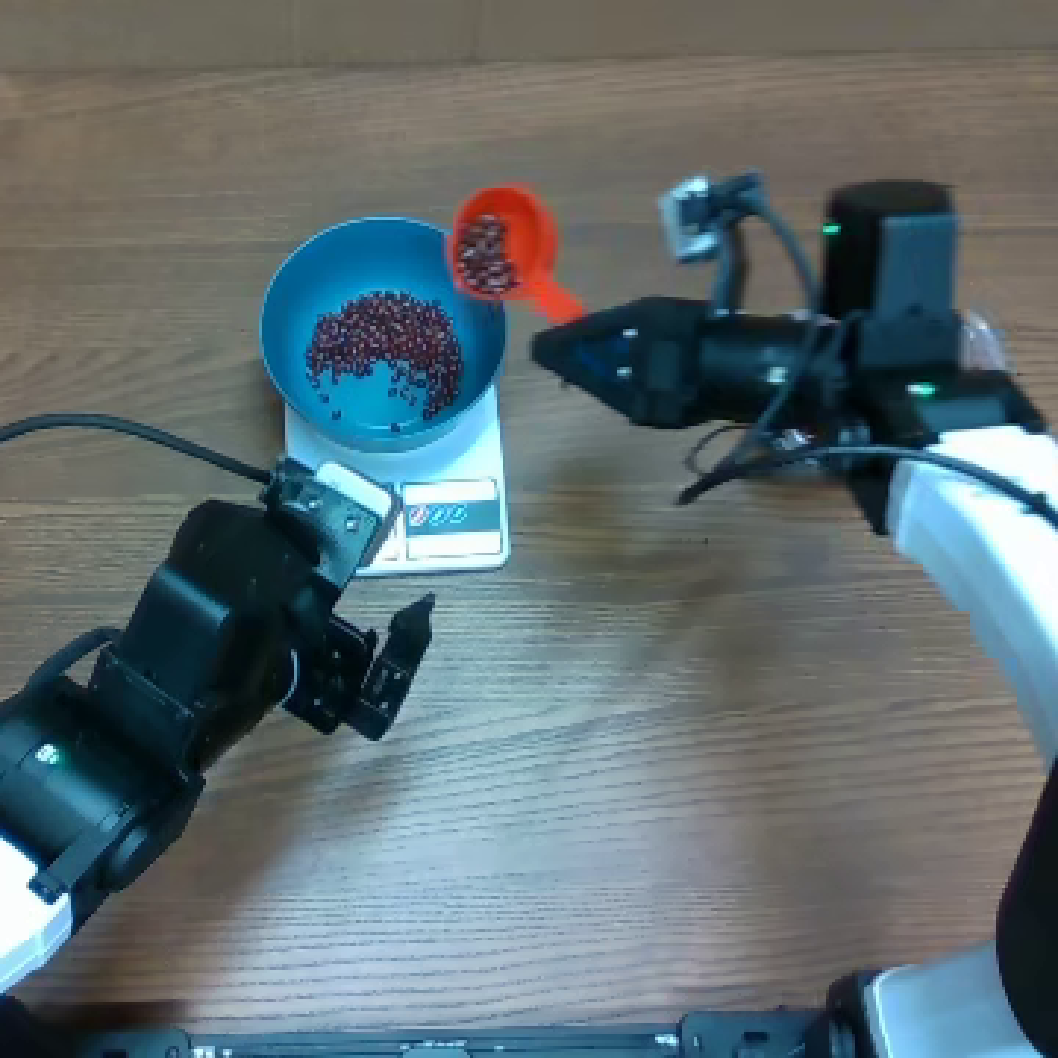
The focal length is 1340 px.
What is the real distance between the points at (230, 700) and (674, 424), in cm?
27.7
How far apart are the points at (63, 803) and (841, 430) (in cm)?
38.1
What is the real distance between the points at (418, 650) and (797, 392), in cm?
24.1
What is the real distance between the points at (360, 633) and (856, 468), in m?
0.243
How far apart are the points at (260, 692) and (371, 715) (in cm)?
8.7
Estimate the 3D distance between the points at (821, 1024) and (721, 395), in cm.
33.8
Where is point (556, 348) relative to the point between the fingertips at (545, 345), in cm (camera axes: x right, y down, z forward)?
0.6, 0.3, -0.9
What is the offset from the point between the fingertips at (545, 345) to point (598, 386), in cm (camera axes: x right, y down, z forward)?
2.6, 2.6, -2.4
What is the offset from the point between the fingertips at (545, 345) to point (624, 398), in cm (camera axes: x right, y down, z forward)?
3.9, 3.4, -3.8
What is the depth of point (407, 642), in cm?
66.5
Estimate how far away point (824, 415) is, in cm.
63.4
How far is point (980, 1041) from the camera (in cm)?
57.2
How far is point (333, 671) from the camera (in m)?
0.658
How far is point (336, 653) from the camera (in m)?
0.653
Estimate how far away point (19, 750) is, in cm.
52.2
